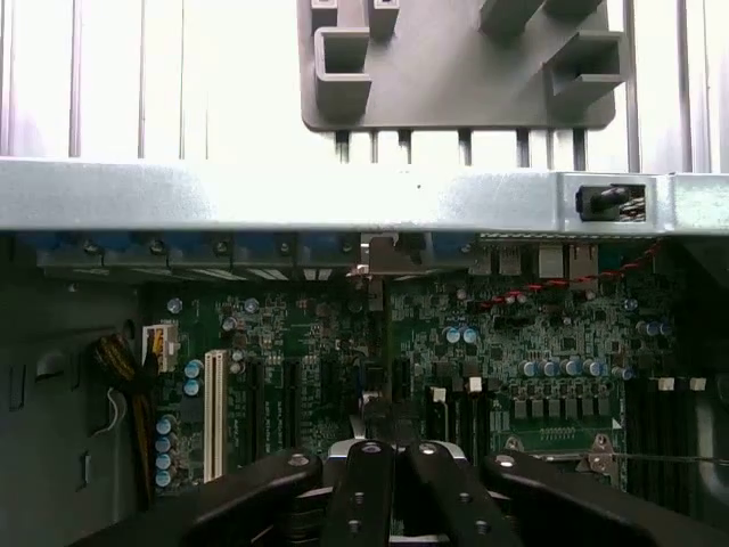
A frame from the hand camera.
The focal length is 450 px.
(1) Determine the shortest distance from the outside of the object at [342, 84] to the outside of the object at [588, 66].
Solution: 12 cm
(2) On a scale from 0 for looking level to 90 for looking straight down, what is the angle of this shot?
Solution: 83 degrees
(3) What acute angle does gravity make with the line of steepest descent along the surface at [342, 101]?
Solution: 5 degrees
